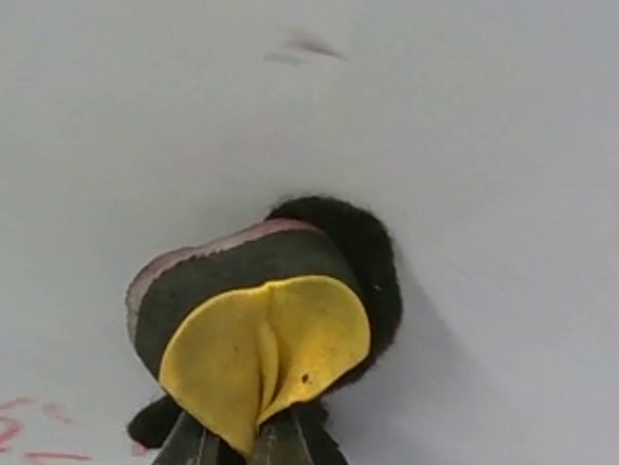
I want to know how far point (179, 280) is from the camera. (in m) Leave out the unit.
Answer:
0.136
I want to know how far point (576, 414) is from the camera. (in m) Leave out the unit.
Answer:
0.170
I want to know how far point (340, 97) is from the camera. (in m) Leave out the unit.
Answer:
0.133
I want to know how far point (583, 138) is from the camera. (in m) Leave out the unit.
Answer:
0.132
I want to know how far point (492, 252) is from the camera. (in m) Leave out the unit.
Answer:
0.148
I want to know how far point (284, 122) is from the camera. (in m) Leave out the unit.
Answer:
0.138
